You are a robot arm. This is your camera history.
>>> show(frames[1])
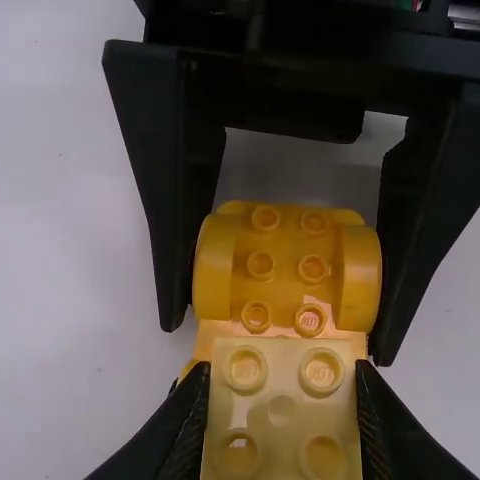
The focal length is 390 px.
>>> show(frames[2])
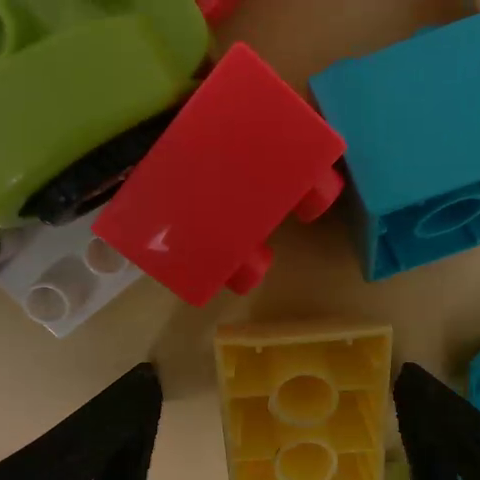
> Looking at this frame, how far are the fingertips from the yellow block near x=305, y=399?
Around 1.8 cm, I'd say.
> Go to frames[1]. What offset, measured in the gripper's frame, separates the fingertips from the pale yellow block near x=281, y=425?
About 0.1 cm right, 0.3 cm down and 0.9 cm back.
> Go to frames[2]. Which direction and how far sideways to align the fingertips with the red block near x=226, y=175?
Roughly 0.7 cm left.
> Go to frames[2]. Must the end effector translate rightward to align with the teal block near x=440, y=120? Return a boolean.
True
